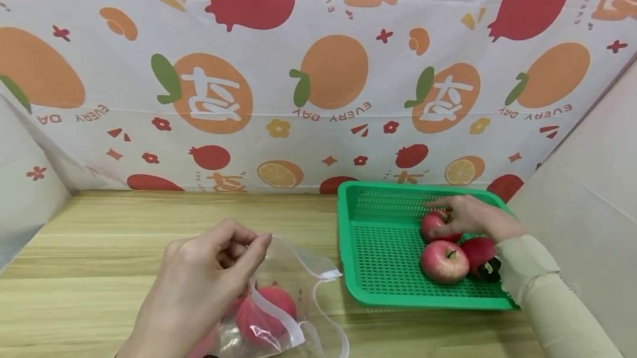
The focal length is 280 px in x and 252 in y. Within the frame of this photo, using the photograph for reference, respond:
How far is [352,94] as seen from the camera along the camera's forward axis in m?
0.465

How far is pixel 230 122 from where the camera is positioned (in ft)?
1.589

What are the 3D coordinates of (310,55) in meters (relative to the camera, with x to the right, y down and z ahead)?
(-0.012, -0.205, 0.406)

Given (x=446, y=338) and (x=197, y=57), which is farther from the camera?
(x=446, y=338)

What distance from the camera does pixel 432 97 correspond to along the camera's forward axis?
1.631 ft

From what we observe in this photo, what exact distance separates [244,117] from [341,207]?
24.7cm

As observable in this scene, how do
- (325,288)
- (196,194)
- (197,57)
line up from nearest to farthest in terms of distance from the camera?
(197,57) → (325,288) → (196,194)

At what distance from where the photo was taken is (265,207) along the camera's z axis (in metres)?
0.613

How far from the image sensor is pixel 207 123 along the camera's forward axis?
48.1 cm

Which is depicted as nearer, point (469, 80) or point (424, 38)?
point (424, 38)

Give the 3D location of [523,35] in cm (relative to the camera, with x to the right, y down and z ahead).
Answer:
(33.8, -26.2, 43.8)

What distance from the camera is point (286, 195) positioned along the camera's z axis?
662mm

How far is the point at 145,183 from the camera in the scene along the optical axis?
1.980 feet

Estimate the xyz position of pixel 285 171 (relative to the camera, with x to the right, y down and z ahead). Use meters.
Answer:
(-0.070, -0.018, 0.601)

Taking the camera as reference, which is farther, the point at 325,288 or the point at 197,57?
the point at 325,288

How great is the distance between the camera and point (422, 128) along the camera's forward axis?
557mm

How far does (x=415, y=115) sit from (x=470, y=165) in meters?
0.245

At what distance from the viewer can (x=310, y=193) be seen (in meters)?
0.675

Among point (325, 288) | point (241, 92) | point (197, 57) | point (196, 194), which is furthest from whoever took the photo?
point (196, 194)

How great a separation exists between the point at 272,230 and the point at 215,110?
27.0 centimetres

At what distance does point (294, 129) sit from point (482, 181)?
51.7 centimetres

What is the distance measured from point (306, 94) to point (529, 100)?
0.450 m

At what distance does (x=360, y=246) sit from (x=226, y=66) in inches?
17.02
